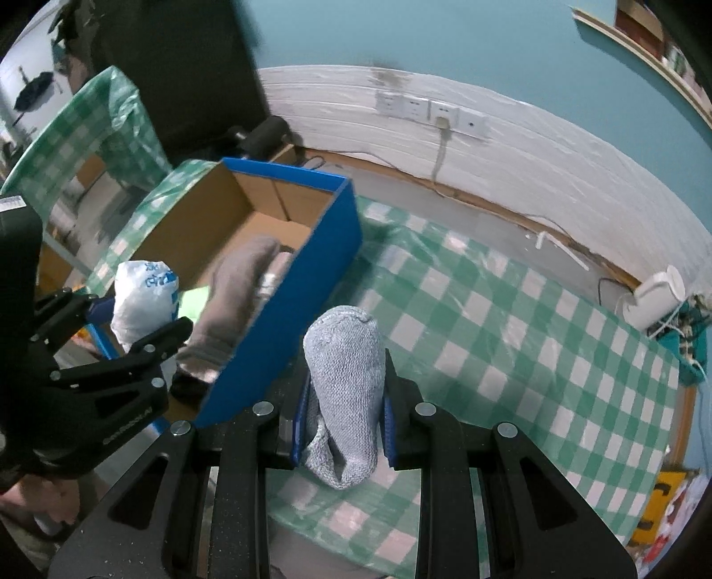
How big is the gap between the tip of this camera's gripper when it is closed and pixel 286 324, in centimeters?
14.1

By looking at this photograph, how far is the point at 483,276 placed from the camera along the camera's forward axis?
1.031 feet

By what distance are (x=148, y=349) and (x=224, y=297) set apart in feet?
0.439

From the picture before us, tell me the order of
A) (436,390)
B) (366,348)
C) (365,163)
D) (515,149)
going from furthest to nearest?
(365,163) → (515,149) → (436,390) → (366,348)

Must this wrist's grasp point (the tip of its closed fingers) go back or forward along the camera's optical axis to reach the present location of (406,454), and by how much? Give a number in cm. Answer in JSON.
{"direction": "back", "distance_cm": 6.6}

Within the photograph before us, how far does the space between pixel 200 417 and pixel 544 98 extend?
87.2cm

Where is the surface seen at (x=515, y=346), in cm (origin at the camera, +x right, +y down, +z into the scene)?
(20.5, 6.9, 28.0)

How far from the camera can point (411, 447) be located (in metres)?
0.065

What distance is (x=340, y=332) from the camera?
0.290 ft

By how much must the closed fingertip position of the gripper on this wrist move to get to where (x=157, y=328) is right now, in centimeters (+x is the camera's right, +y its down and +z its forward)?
(-12.4, -1.1, 1.9)

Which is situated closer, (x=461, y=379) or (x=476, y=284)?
(x=461, y=379)

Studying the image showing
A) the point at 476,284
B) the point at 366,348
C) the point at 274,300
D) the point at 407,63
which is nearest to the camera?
the point at 366,348

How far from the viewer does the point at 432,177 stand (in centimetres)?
87.0

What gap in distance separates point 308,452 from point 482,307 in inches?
11.38

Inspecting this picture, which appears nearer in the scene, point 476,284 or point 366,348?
point 366,348

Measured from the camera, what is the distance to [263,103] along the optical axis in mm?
908

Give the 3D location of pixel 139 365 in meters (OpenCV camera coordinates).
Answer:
(-0.110, 0.041, 0.113)

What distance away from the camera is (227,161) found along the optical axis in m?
0.353

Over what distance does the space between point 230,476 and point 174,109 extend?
0.982m

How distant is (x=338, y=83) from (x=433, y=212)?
54.0cm

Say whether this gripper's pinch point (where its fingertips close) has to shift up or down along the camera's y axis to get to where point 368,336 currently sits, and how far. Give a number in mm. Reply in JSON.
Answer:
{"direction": "up", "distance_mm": 21}

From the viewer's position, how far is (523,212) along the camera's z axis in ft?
2.474

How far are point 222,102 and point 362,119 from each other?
513 mm

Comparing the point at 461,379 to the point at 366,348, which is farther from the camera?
the point at 461,379

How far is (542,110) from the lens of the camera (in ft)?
1.473

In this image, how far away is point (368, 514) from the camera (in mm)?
210

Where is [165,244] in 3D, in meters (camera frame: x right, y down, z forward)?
(-0.251, -0.062, 0.324)
